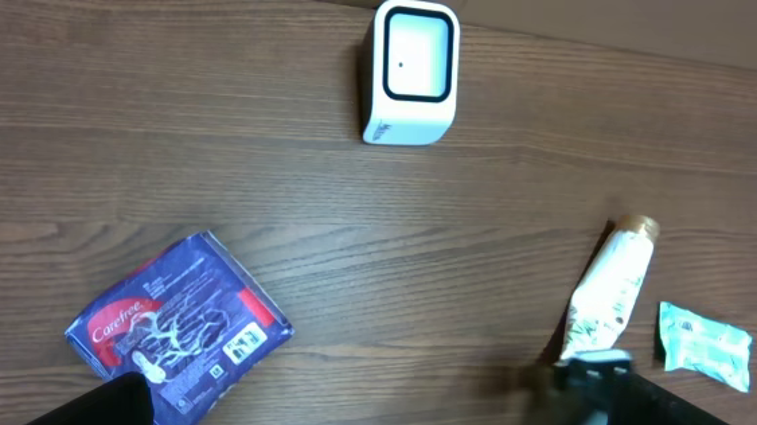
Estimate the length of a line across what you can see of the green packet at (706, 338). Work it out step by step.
Physical size ≈ 6.8 cm
Edge pixels: (698, 370), (712, 320)
Size in pixels = √((712 - 698)² + (370 - 320)²) = 52 px
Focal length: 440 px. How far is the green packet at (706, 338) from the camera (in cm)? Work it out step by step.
Depth = focal length · physical size / size in pixels = 440 · 6.8 / 52 = 57.5 cm
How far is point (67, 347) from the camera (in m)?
0.370
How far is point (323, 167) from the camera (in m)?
0.460
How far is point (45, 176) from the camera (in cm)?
38.4
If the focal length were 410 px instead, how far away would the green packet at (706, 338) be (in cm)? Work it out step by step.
Depth = focal length · physical size / size in pixels = 410 · 6.8 / 52 = 53.6 cm
